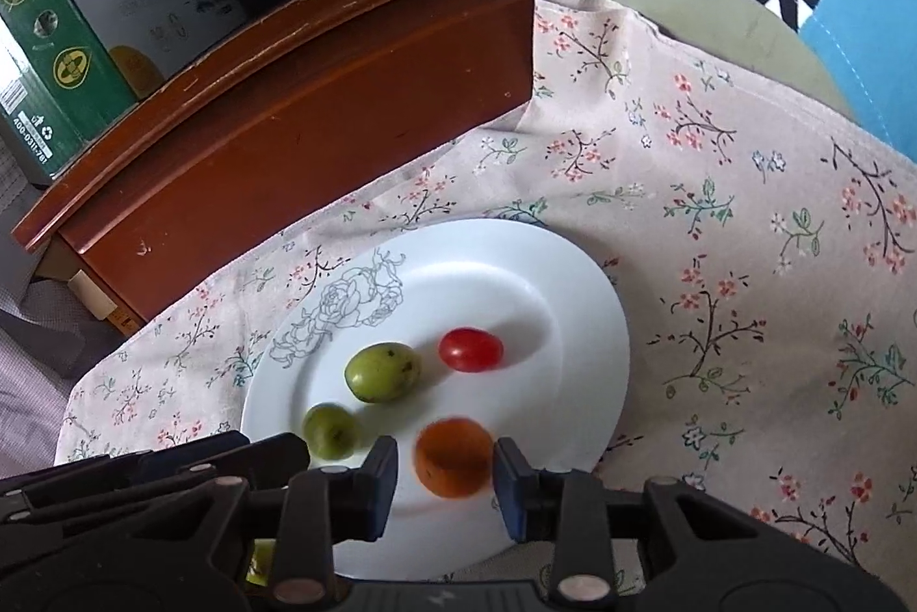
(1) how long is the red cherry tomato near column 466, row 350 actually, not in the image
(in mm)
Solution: 30 mm.
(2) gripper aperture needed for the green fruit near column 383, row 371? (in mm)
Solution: 37 mm.
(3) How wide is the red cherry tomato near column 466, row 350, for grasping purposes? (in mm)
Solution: 20 mm.
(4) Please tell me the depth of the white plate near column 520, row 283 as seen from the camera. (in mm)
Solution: 248 mm.
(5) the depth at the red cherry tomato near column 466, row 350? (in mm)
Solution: 218 mm.
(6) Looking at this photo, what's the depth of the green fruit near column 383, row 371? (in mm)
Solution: 224 mm.
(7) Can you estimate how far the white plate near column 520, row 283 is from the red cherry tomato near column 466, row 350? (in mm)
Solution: 55 mm.
